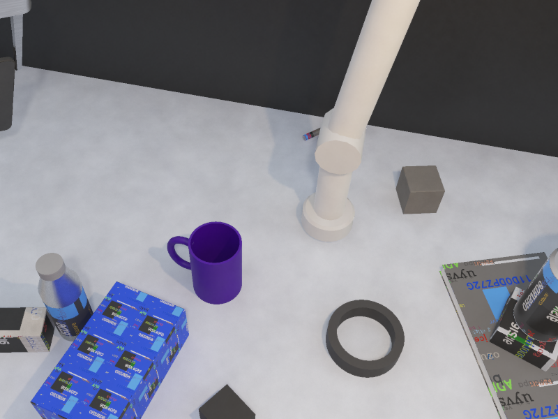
The estimated depth of the mug at (213, 248) from the camera is thirty-two inches.
The bottle at (63, 295) is at a depth of twenty-six inches.
The block at (420, 189) has a depth from the camera of thirty-four inches.
The z-distance from the camera to the spot at pixel (64, 339) is thirty inches.
The depth of the spot at pixel (131, 282) is thirty-two inches.
The distance from the spot at pixel (523, 278) to the block at (420, 189) is eight inches.
The distance from the camera to the spot at pixel (330, 256) comes out to thirty-four inches.
The actual distance between the bottle at (63, 295) and the spot at pixel (330, 256) is close to fifteen inches.
